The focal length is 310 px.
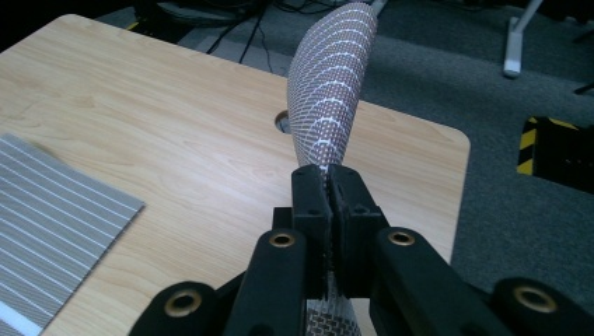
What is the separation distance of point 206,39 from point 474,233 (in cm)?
155.4

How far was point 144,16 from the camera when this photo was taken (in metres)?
1.689

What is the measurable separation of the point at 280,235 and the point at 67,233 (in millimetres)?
398

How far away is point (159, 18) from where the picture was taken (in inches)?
68.00

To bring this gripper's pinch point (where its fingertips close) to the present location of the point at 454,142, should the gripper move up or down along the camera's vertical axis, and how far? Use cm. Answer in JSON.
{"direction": "up", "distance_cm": 4.4}

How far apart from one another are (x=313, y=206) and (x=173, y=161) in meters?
0.378

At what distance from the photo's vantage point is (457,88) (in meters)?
1.422

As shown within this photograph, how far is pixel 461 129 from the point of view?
50.75 inches

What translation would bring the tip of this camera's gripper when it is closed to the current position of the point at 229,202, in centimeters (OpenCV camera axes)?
(-9.3, 3.7, 27.0)

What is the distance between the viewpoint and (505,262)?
98.4 cm

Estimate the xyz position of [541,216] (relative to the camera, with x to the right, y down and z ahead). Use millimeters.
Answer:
(868, 172, 1070)

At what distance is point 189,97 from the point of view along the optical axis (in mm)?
487

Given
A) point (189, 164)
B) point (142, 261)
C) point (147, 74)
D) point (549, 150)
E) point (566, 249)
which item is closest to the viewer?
point (142, 261)

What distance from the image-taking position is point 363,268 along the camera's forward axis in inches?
3.10

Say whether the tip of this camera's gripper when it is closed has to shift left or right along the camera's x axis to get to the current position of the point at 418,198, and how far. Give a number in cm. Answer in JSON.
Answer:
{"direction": "right", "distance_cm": 14.6}

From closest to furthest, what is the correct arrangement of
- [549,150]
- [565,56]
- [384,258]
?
[384,258], [549,150], [565,56]

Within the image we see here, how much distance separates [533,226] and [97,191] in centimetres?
127.8

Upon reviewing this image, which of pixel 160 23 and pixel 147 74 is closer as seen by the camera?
pixel 147 74

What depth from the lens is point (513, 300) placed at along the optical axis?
0.178 feet

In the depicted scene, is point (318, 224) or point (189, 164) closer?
point (318, 224)

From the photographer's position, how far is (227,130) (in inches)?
17.62

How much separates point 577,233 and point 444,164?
3.315 ft

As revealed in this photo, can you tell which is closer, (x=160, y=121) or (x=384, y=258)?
(x=384, y=258)

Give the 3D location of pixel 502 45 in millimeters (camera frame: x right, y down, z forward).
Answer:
(1091, -649, 1601)

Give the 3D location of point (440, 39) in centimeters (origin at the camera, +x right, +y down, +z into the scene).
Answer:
(77.5, -68.8, 162.7)

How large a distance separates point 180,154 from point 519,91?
159.4cm

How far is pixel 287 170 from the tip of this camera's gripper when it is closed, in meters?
0.298
